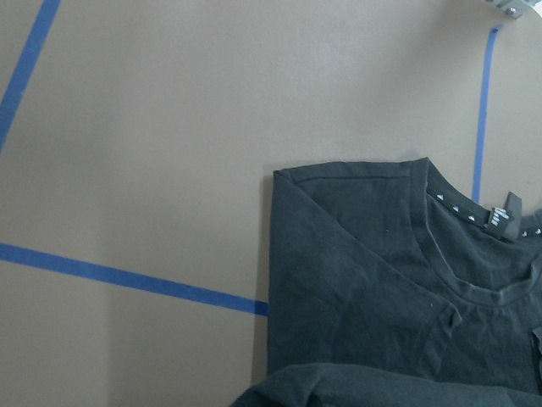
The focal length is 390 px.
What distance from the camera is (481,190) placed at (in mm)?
395

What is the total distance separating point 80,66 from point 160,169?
89 mm

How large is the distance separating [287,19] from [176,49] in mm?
104

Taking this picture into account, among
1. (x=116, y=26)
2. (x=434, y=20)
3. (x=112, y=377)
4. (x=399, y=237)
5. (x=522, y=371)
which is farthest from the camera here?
(x=434, y=20)

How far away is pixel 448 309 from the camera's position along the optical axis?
35.3 centimetres

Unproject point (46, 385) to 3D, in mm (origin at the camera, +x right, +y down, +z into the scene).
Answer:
(-137, 109, 238)

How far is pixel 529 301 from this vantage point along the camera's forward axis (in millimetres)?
394

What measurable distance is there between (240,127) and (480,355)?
0.298m

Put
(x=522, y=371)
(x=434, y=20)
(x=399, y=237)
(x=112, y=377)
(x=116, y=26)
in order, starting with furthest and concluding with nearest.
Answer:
(x=434, y=20) → (x=522, y=371) → (x=399, y=237) → (x=116, y=26) → (x=112, y=377)

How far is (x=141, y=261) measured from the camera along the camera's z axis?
269 millimetres

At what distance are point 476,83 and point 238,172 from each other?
28.6 centimetres

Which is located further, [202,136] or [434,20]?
[434,20]

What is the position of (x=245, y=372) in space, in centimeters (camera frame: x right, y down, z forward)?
(-1.9, 11.9, 28.2)

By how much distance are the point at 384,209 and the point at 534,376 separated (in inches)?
9.11

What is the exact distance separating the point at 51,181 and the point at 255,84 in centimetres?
16.7

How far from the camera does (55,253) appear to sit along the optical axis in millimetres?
251

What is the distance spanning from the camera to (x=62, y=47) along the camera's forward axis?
27.0cm

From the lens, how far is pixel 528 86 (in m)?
0.447

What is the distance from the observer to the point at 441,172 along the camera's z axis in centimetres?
37.9

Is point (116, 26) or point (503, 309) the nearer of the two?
point (116, 26)

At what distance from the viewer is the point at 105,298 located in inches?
10.14

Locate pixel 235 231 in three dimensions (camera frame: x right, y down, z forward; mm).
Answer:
(-27, 20, 296)
